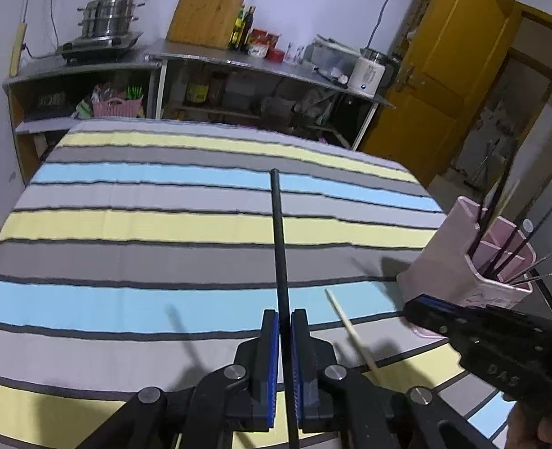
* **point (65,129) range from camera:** 34.7 in
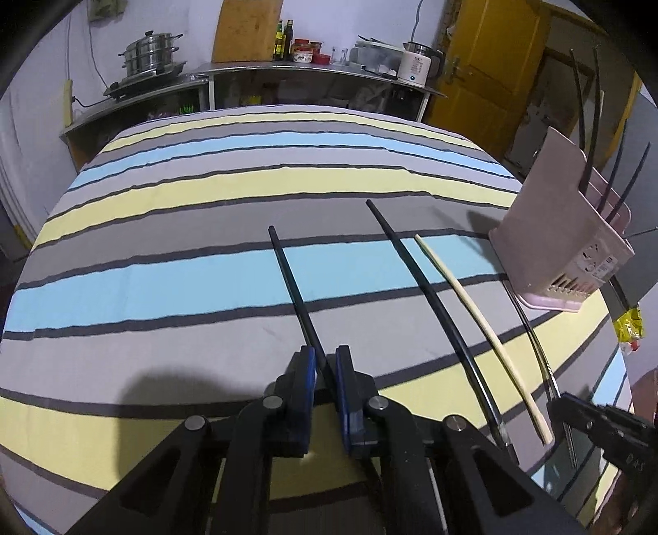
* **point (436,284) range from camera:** 6.7 in
